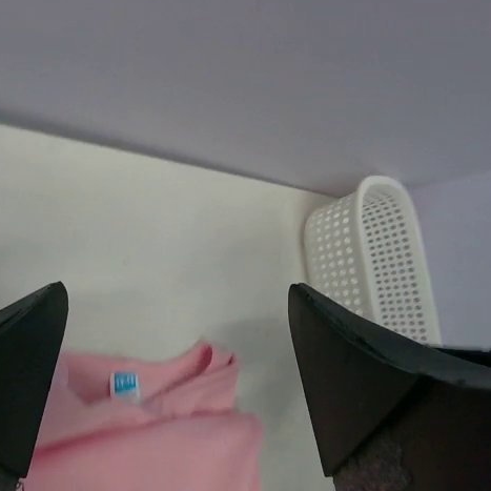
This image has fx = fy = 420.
### How far away along the pointing direction is the pink cloth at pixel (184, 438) from the gripper fingertips?
approximately 0.7 cm

